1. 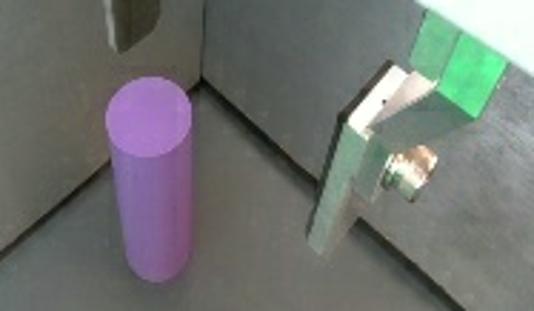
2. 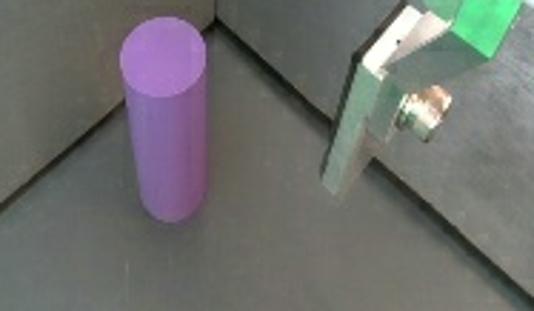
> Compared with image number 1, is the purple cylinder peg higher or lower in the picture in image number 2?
higher
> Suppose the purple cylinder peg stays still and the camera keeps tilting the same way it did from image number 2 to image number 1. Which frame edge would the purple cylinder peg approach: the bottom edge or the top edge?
the bottom edge
